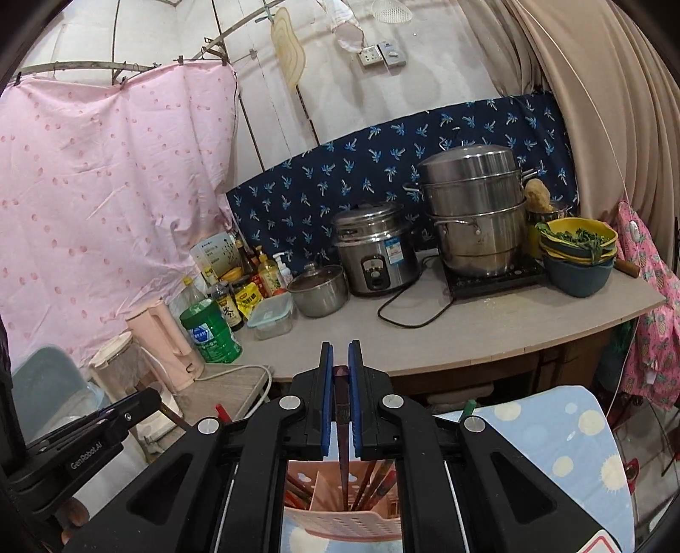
When point column 352, row 338 and point column 524, row 336 are compared by camera distance, the farther is point column 352, row 338.
The front-to-back separation from point column 123, row 197 back to point column 418, row 149 is 9 in.
The z-distance from the camera to point column 210, row 384 is 23 in.
The distance of point column 491, row 312 from point column 210, row 384 is about 28 in.
In this image, the depth of point column 491, row 312 is roughly 22 in.
The straight-line distance between point column 123, row 197 and point column 418, row 149 is 40 in.
